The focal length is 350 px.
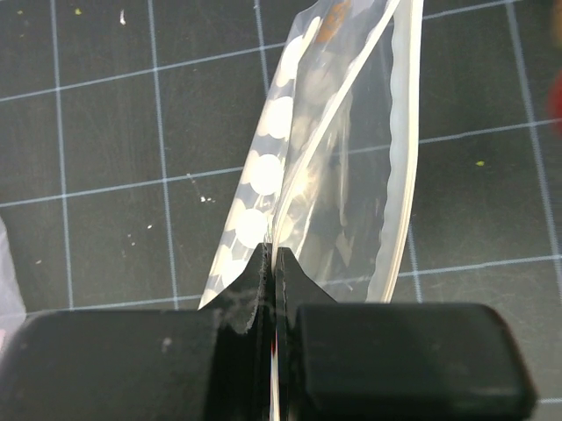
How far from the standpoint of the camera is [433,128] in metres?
0.287

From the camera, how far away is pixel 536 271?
0.269 m

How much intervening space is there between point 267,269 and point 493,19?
311 mm

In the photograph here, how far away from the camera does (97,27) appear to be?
13.19 inches

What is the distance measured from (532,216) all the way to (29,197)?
450 millimetres

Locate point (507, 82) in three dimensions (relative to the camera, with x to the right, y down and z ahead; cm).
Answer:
(18.6, -10.8, 28.2)

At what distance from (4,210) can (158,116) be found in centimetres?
18.0

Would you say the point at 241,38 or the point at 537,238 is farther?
the point at 241,38

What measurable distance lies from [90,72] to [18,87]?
0.259 feet

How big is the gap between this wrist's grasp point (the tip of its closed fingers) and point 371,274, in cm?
8.7

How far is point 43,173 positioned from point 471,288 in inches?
15.76

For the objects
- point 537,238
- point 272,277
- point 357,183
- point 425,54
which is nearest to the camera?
point 272,277

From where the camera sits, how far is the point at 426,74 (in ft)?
0.953

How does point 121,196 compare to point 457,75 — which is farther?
point 121,196

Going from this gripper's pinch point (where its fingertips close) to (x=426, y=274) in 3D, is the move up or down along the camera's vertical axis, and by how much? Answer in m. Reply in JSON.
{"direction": "down", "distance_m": 0.033}

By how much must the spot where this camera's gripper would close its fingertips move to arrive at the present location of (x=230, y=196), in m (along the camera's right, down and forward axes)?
(-0.042, -0.032, 0.157)

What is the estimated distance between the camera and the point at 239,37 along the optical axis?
0.315 meters

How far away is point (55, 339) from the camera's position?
3.2 cm

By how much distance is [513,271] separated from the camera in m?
0.271

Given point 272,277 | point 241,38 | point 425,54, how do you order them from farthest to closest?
point 241,38 > point 425,54 > point 272,277

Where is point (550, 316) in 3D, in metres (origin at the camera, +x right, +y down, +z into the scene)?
(0.209, 0.081, 0.266)

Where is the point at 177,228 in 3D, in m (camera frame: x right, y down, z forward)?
(-0.093, 0.014, 0.310)

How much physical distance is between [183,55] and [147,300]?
0.228 metres

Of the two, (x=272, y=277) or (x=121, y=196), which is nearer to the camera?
(x=272, y=277)

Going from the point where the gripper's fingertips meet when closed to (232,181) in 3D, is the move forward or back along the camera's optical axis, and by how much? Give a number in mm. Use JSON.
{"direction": "forward", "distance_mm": 157}

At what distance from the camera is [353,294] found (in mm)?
212

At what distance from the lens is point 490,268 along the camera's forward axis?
27.4 centimetres
